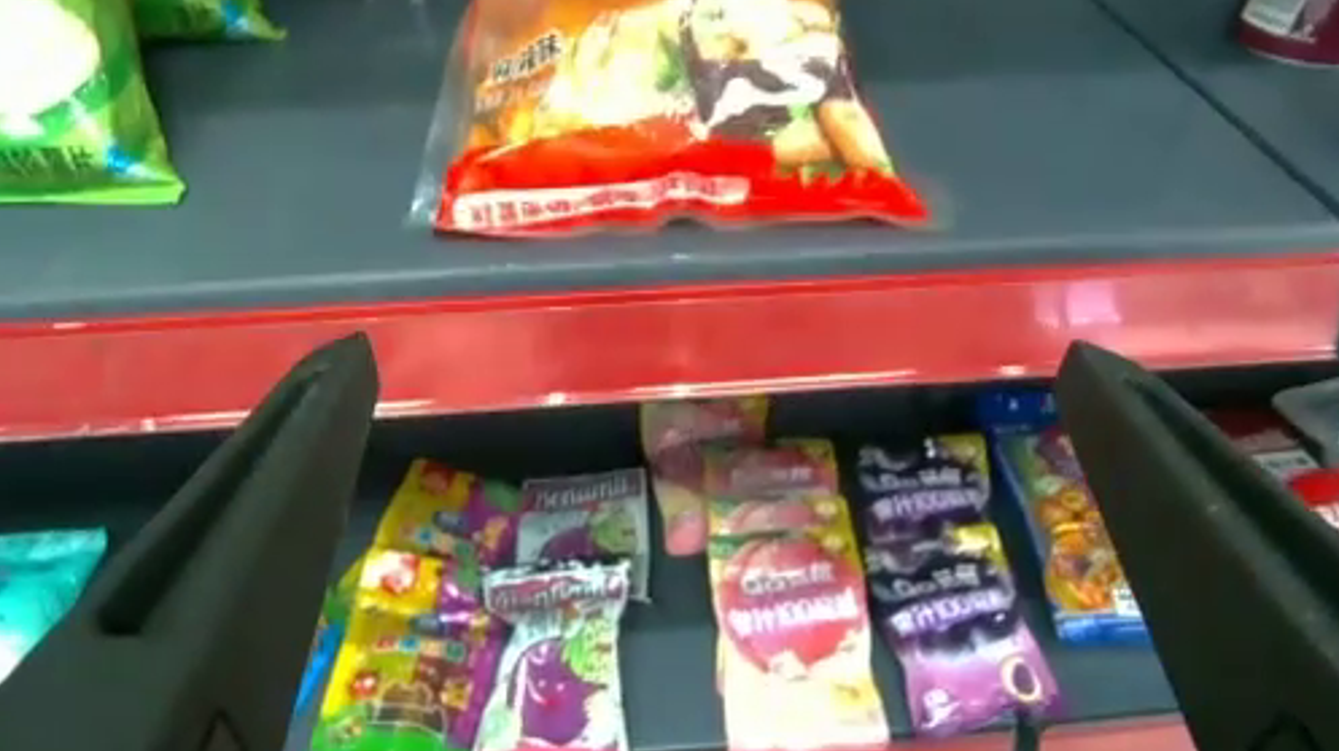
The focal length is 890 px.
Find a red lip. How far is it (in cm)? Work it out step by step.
Pixel: (602, 337)
Endpoints: (571, 293), (578, 401)
Size in the image = √((578 − 571)² + (401 − 293)²) = 108 px
Actual size ≈ 3.7 cm
Depth = focal length × actual size / size in the image = 890 × 3.7 / 108 = 30.5 cm
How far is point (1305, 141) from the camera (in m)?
0.369
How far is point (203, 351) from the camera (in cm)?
30.0
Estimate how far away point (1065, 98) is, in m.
0.395
